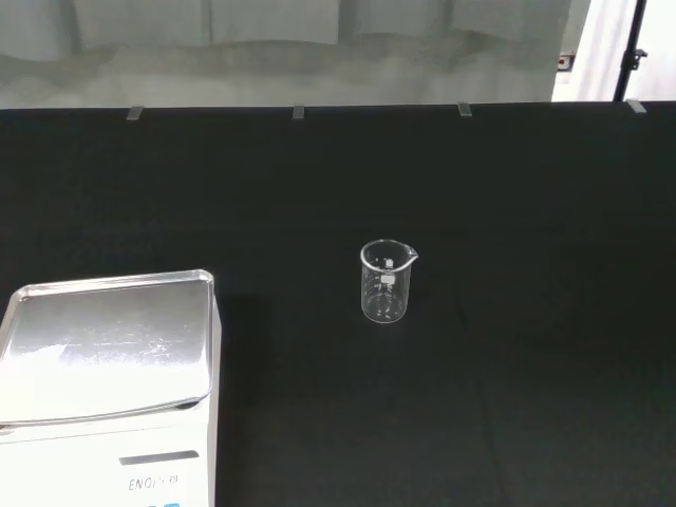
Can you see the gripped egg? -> No.
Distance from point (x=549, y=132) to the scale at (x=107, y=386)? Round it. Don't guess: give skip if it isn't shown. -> Approximately 75 centimetres.
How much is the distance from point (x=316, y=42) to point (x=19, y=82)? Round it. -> Approximately 61 centimetres.
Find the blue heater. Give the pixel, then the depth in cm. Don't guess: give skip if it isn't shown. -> skip
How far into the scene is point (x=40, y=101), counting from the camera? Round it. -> Approximately 134 centimetres.
